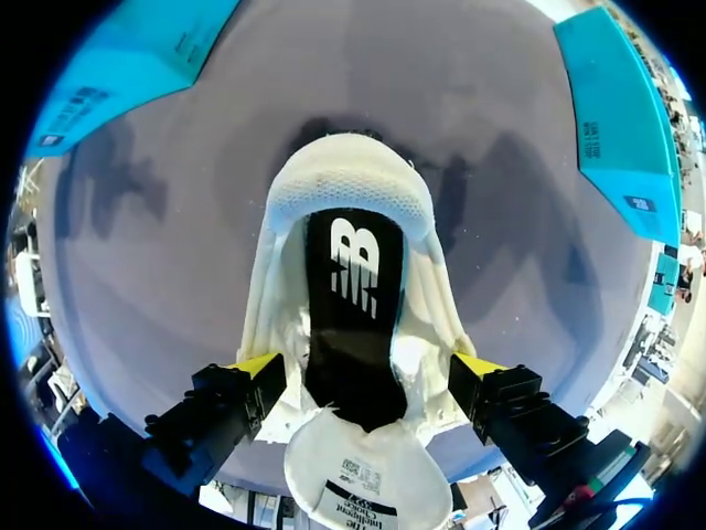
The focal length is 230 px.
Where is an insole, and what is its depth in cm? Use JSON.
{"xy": [354, 245], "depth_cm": 12.9}
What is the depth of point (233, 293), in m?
0.164
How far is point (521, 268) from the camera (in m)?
0.196
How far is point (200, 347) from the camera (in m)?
0.171
